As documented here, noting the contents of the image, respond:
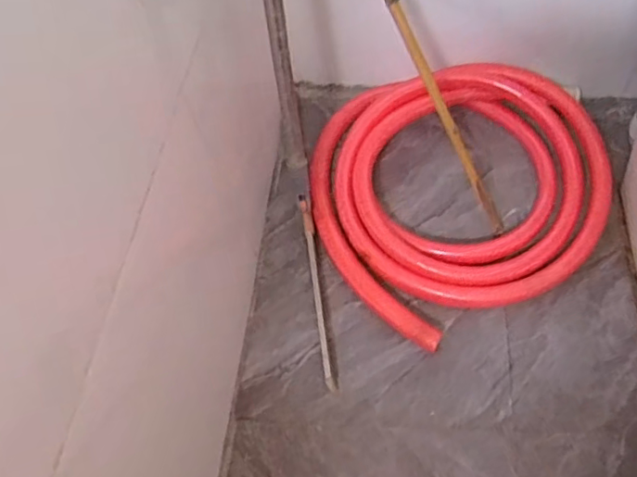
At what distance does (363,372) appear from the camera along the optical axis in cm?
66.2

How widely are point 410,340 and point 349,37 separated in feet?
1.46

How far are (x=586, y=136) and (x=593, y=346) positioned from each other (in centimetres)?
29.2

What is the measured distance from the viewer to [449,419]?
0.62 metres

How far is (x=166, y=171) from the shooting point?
0.66 metres

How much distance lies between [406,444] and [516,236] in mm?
290

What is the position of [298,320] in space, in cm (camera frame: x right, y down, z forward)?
(-2.3, 9.8, 69.9)

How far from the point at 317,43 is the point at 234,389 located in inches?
19.67

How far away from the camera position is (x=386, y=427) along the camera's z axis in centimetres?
62.5

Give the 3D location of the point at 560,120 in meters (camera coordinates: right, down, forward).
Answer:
(0.334, -0.164, 0.768)

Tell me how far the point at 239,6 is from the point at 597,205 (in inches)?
20.20

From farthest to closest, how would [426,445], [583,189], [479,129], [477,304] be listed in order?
[479,129] → [583,189] → [477,304] → [426,445]

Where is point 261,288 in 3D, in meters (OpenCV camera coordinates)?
(-0.069, 0.062, 0.734)

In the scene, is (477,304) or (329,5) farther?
(329,5)

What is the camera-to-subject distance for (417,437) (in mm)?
617

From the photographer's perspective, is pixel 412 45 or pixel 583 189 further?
pixel 583 189

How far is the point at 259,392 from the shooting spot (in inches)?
26.10

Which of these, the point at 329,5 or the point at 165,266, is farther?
the point at 329,5

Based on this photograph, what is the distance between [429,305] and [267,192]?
0.27 meters

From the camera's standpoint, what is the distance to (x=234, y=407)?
2.152 feet

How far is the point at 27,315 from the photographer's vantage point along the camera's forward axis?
38.3cm

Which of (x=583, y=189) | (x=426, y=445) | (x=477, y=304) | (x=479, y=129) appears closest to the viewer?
(x=426, y=445)

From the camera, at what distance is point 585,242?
702 millimetres
